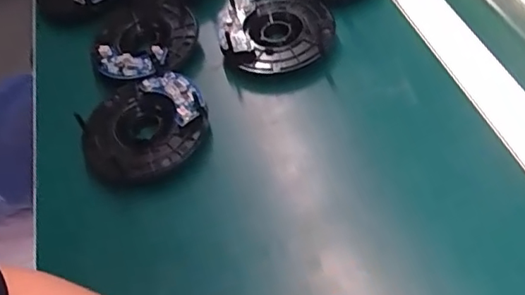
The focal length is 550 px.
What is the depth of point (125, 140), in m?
0.419
